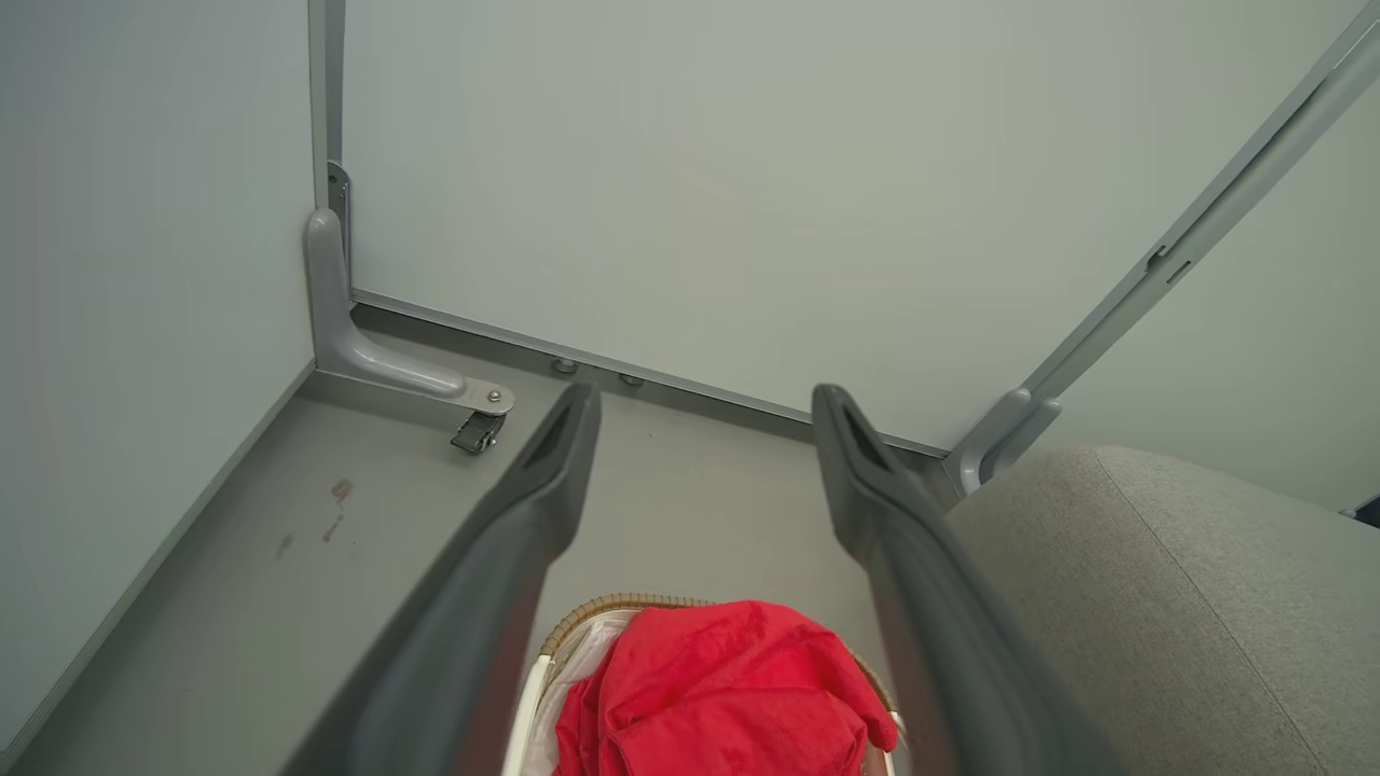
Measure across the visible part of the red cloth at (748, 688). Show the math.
Physical size ~ 23.0 cm
Edge pixels: (571, 688), (871, 688)
Size in the image = 871 - 571 = 300 px
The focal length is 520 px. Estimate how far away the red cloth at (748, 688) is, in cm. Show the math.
Depth = focal length * physical size / size in the image = 520 * 23.0 / 300 = 39.9 cm
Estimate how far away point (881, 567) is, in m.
0.074
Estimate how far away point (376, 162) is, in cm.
55.2
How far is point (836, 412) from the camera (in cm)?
9.5
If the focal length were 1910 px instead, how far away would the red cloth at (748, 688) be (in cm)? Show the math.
Depth = focal length * physical size / size in the image = 1910 * 23.0 / 300 = 146.4 cm
